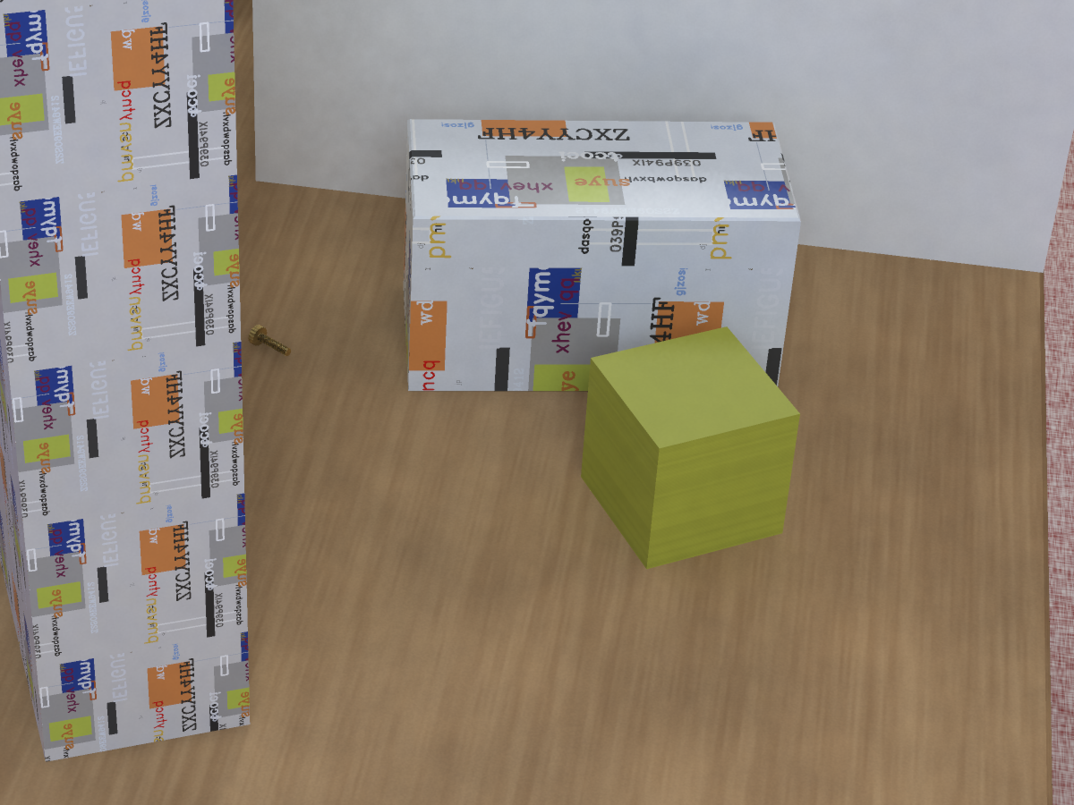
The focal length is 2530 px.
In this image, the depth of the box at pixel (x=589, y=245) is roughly eighty-four centimetres.
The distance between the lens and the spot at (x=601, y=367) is eighty centimetres.
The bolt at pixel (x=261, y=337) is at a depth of eighty-eight centimetres.
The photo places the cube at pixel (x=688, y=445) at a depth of seventy-eight centimetres.
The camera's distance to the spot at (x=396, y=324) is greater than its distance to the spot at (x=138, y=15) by thirty-one centimetres.
